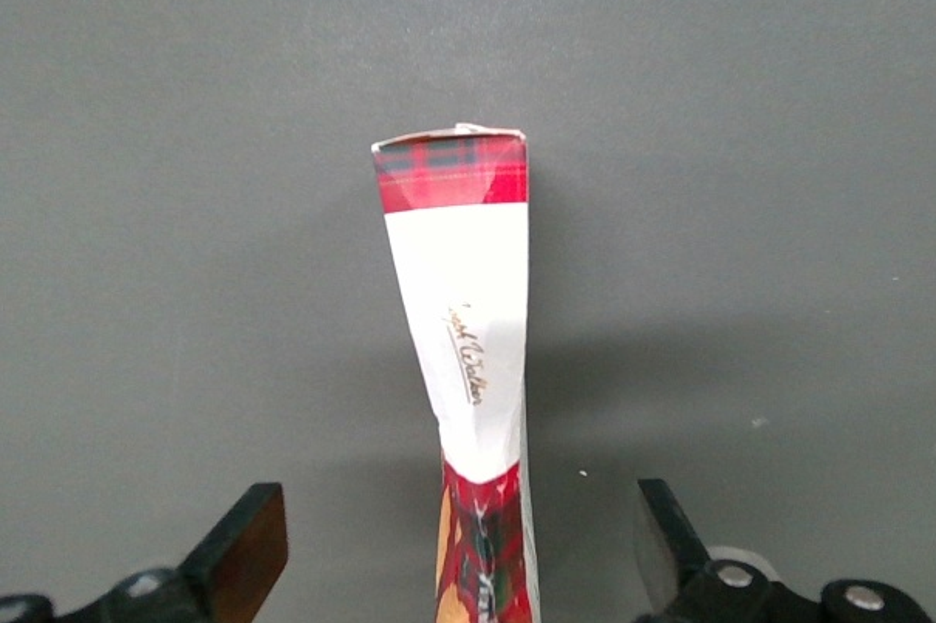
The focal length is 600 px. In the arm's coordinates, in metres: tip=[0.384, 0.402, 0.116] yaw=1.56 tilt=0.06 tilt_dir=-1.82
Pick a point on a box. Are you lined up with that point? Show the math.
Box: pixel (466, 317)
Where the gripper would land: (460, 466)
Error right in the image ≈ 0.003 m
Error up in the image ≈ 0.045 m
Image right, in the arm's axes = (cos(yaw), sin(yaw)) = (cos(1.56), sin(1.56)) = (0.011, 1.000)
Image up, in the arm's axes = (-sin(yaw), cos(yaw)) = (-1.000, 0.011)
Move = error right × image right + error up × image up = 0.003 × (0.011, 1.000) + 0.045 × (-1.000, 0.011) = (-0.045, 0.003) m
Goal = tip + move = (0.384, 0.402) + (-0.045, 0.003) = (0.339, 0.405) m
Length of the move = √((-0.045)² + 0.003²) = 0.045 m
Lined up (within 0.02 m)? 0.045 ≥ 0.02, so no
